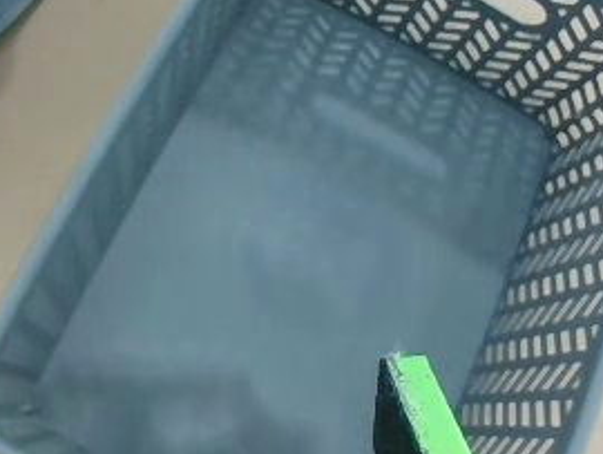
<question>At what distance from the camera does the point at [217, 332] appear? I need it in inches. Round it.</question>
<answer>16 inches</answer>
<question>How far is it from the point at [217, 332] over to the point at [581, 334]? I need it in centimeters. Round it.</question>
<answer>18 centimeters</answer>
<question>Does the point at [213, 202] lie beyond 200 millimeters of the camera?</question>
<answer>Yes</answer>
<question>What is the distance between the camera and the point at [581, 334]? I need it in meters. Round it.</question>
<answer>0.34 meters</answer>
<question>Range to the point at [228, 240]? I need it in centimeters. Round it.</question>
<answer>42 centimeters</answer>
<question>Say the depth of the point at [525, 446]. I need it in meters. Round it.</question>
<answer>0.34 meters</answer>
